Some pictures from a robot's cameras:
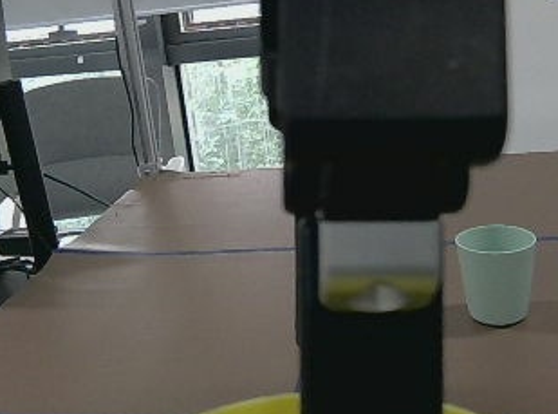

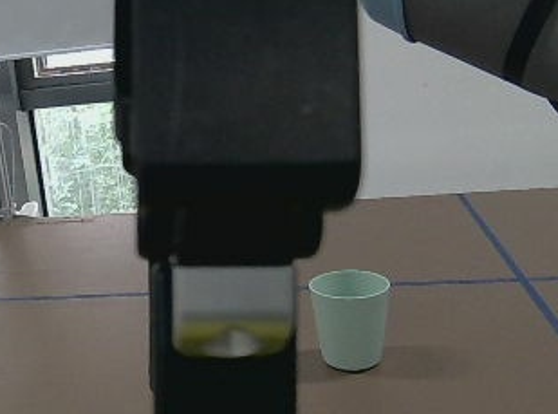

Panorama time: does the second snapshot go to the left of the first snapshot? no
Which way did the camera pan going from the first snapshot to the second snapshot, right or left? right
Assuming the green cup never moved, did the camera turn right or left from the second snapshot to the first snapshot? left
